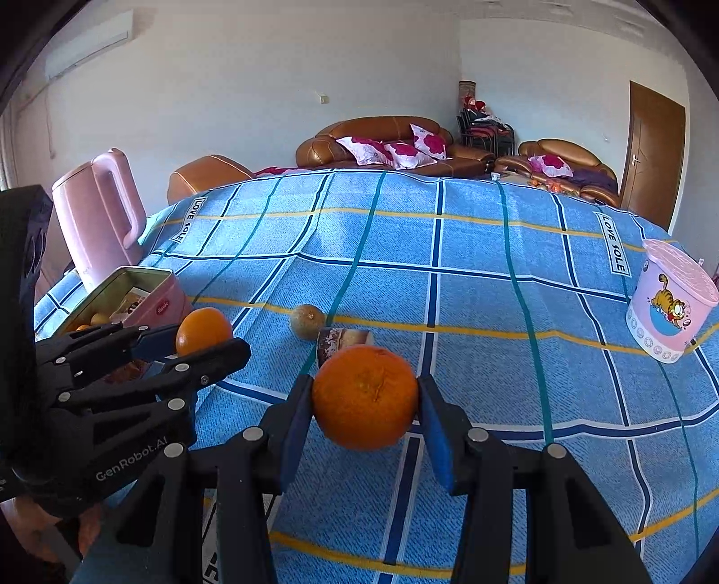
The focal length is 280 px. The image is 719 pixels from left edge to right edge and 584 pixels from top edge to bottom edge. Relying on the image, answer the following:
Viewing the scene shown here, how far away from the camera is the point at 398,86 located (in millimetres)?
2447

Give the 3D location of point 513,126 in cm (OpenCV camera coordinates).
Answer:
(211.8, -257.9, 281.1)

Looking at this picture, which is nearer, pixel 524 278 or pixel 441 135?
pixel 524 278

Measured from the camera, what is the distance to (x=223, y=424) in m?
0.146

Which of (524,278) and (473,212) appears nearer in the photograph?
(524,278)

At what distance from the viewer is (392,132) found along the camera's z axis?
240.6 cm

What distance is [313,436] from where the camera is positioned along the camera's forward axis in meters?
0.142

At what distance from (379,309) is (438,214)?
0.484 ft

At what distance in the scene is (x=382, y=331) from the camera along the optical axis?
7.93 inches

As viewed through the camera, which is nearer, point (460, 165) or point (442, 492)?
point (442, 492)

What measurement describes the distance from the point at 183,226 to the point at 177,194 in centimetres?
102.8

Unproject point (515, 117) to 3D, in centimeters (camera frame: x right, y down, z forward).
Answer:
(213.3, -268.4, 270.5)

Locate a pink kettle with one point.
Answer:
(101, 211)

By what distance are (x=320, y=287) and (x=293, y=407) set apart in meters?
0.164

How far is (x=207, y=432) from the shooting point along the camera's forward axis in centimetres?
14.0

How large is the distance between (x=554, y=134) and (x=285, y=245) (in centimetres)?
404.3

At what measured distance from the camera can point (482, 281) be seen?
235 mm

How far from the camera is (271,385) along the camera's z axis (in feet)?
0.555
